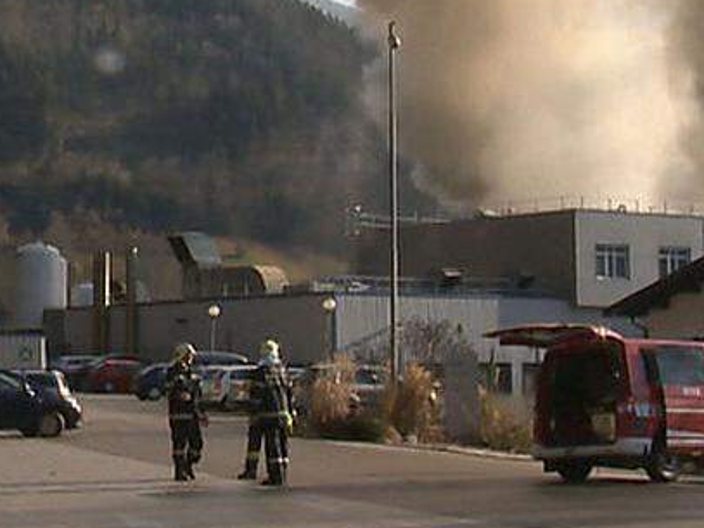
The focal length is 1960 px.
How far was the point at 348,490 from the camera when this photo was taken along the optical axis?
72.6 ft

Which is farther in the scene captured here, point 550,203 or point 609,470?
point 550,203

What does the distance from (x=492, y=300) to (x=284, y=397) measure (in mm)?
50907

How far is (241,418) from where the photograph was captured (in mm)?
46277

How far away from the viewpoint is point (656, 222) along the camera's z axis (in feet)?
258

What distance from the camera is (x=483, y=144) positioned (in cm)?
6848

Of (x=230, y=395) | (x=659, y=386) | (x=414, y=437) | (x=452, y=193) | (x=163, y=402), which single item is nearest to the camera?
(x=659, y=386)

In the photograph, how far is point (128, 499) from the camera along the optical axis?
2081 centimetres

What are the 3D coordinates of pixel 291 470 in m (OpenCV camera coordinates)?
(-0.81, 2.72, 26.21)

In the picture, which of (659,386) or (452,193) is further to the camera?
(452,193)

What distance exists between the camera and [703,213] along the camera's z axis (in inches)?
3118

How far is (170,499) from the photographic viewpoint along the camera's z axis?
68.0 feet

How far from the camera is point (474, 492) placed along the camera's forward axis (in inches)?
865

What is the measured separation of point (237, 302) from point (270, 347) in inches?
2191

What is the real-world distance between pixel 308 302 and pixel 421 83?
16.5 meters

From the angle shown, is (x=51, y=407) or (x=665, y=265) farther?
(x=665, y=265)

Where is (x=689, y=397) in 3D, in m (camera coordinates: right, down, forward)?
(3.91, 1.54, 23.48)

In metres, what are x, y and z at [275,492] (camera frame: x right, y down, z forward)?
(-0.85, 2.52, 21.81)

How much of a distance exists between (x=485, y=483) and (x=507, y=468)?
383 centimetres

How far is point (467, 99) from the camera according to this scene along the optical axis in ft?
195

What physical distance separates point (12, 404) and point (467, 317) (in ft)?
117

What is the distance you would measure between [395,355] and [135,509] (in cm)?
1864

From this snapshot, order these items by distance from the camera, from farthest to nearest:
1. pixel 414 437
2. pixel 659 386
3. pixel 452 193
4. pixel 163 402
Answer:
pixel 452 193 → pixel 163 402 → pixel 414 437 → pixel 659 386
